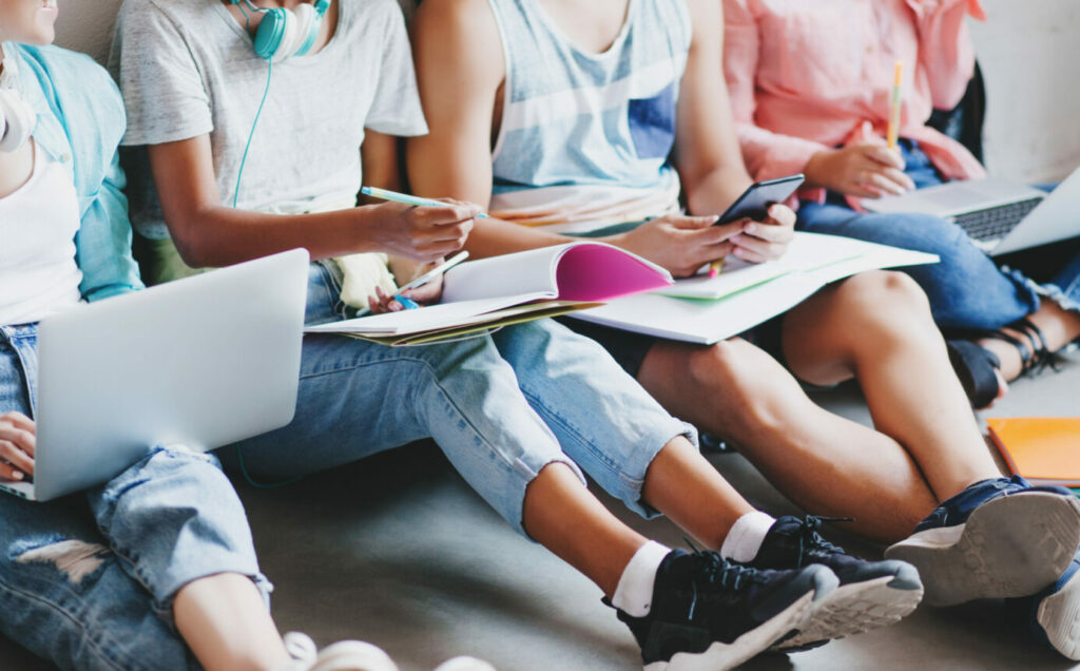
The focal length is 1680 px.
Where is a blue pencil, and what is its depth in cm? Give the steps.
Pixel: (405, 197)
Edges: (360, 189), (486, 215)
Apparent size = √((486 − 360)² + (215 − 189)²) = 129 px
True size ≈ 15.6 cm
Depth = focal length × true size / apparent size = 1680 × 15.6 / 129 = 203.2 cm
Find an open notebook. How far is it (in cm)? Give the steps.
Pixel: (512, 294)
Edges: (305, 329), (661, 268)
Apparent size = √((661 − 305)² + (329 − 268)²) = 361 px
True size ≈ 45.6 cm
Depth = focal length × true size / apparent size = 1680 × 45.6 / 361 = 212.2 cm
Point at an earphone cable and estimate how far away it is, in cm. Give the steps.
Pixel: (252, 135)
Edges: (232, 208), (272, 60)
Apparent size = √((272 − 232)² + (208 − 60)²) = 153 px
True size ≈ 21.3 cm
Depth = focal length × true size / apparent size = 1680 × 21.3 / 153 = 233.9 cm
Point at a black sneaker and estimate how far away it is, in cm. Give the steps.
Pixel: (721, 611)
Edges: (631, 630), (836, 585)
Apparent size = √((836 − 631)² + (630 − 585)²) = 210 px
True size ≈ 23.7 cm
Depth = focal length × true size / apparent size = 1680 × 23.7 / 210 = 189.6 cm
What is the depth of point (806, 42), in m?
2.960
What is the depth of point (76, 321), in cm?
173.7
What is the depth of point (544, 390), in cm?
219.1
